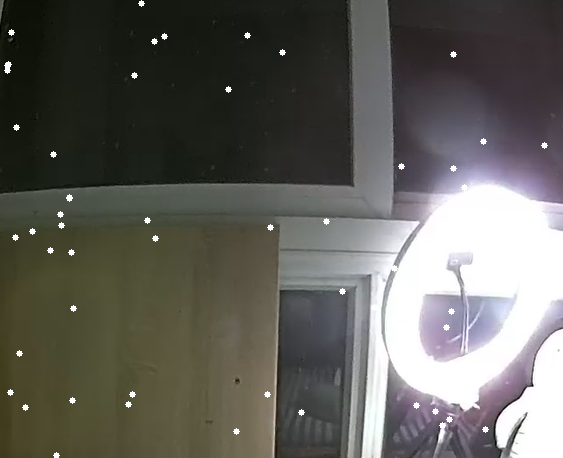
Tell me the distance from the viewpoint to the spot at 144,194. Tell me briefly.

0.764 metres.

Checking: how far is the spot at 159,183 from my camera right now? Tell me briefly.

Close to 0.784 metres.

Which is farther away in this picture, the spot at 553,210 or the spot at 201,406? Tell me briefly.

It would be the spot at 553,210.

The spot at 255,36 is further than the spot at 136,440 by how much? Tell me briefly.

0.129 metres.

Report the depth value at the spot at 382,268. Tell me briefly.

Approximately 0.735 metres.

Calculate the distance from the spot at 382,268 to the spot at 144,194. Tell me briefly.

Close to 0.356 metres.

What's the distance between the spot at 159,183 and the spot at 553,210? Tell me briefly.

0.611 metres

